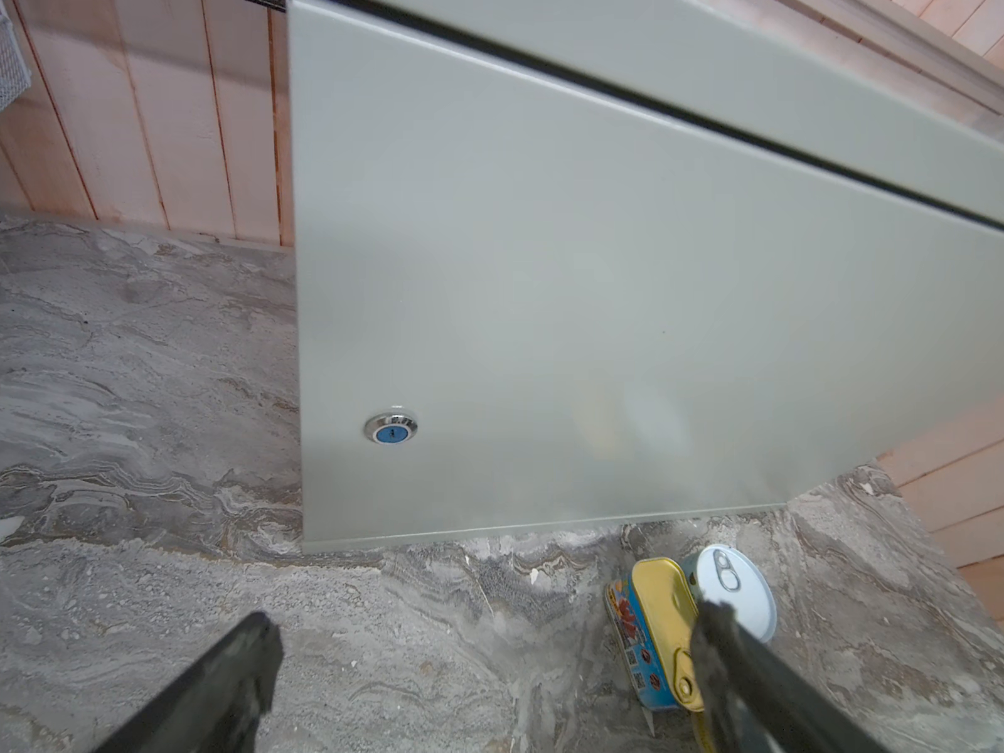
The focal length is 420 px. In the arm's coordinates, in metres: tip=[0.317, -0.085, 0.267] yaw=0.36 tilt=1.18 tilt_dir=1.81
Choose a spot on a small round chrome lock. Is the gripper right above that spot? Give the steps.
Small round chrome lock: at (390, 427)
Spot straight below the gripper: (368, 725)
Gap right in the picture ≈ -0.022 m (measured in the arm's xy plane; from this camera angle, the point appears right of the landing spot)
Gap up in the picture ≈ 0.100 m
Picture right, in the arm's axes = (cos(yaw), sin(yaw)) = (cos(0.36), sin(0.36)) = (0.936, 0.352)
Picture up, in the arm's axes = (-sin(yaw), cos(yaw)) = (-0.352, 0.936)
Move = gap right * picture right + gap up * picture up = -0.022 * (0.936, 0.352) + 0.100 * (-0.352, 0.936) = (-0.056, 0.086) m
Target = tip + move = (0.317, -0.085) + (-0.056, 0.086) = (0.261, 0.001) m
Length of the move = sqrt((-0.056)^2 + 0.086^2) = 0.103 m
Lined up (within 0.02 m)? 0.103 >= 0.02, so no
